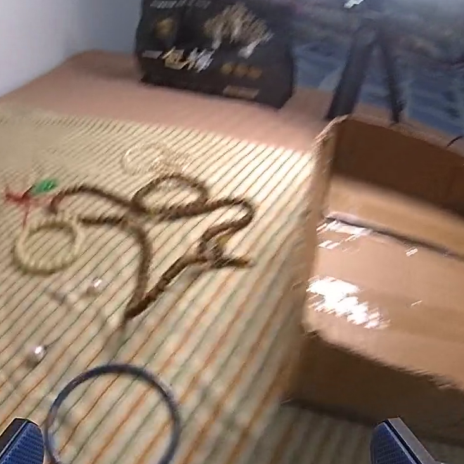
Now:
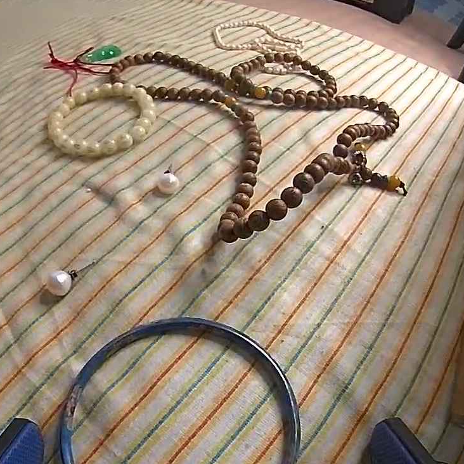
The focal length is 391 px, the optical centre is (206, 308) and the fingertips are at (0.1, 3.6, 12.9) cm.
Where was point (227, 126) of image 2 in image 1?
[132, 241]
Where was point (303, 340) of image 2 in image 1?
[180, 368]
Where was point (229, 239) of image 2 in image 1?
[134, 315]
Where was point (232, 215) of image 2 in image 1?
[135, 299]
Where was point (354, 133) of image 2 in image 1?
[213, 232]
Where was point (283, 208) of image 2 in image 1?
[164, 291]
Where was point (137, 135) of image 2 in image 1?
[74, 254]
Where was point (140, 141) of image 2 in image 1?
[76, 258]
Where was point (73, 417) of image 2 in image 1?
[53, 425]
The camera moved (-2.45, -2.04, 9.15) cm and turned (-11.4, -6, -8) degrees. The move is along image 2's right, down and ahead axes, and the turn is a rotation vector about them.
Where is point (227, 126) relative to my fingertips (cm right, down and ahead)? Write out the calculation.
Same point in image 1: (132, 241)
Lens distortion: too large to triangulate
Estimated depth ~ 17.3 cm
Right of the camera ~ 1.0 cm
Down from the camera ~ -8.7 cm
From the fingertips = (right, down, depth) - fingertips = (1.0, -8.7, 17.3) - (0.1, 3.6, 12.9) = (0.9, -12.3, 4.4) cm
Between the fingers? no
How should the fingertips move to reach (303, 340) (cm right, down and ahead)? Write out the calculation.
Same point in image 1: (180, 368)
Lens distortion: small
Without the rotation = (180, 368) rotated by (11.4, 6, 8) degrees = (218, 289)
Shift in x = 218 - 303 = -85 px
Pixels from centre = 218 - 206 = 12 px
Depth = (focal length * move right - pixels from centre * move ahead) / shift = (391 * (-2.45) - 12 * 9.15) / (-85) = (-957.95 - 109.8) / (-85) = -1067.75 / (-85) = 12.6 cm
Right of the camera = (x - centre x) * depth / focal length = (303 - 206) * 12.6 / 391 = 3.1 cm
Down from the camera = (y - centre y) * depth / focal length = (340 - 308) * 12.6 / 391 = 1.0 cm
From the fingertips = (right, down, depth) - fingertips = (3.1, 1.0, 12.6) - (0.1, 3.6, 12.9) = (3.0, -2.6, -0.3) cm
Between the fingers? no
